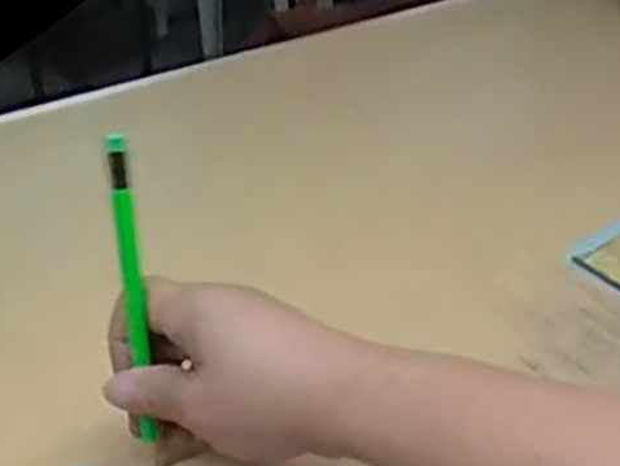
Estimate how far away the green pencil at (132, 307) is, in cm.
35.0
